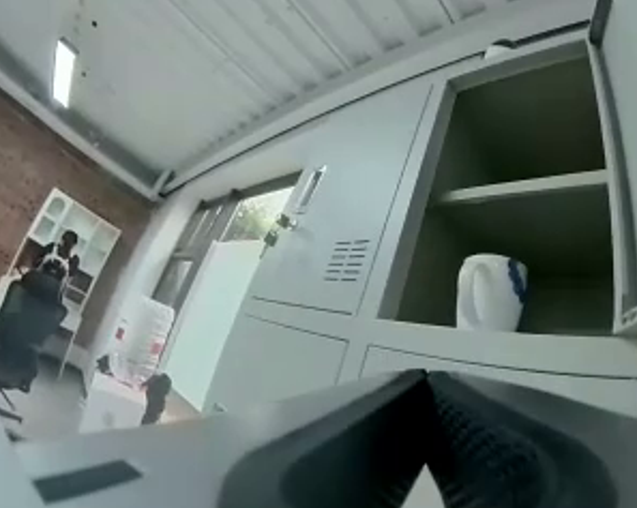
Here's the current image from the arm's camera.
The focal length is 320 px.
pixel (164, 178) range from camera: 14.9 feet
pixel (404, 26) range from camera: 4.6 feet
pixel (335, 279) range from camera: 1.4 feet
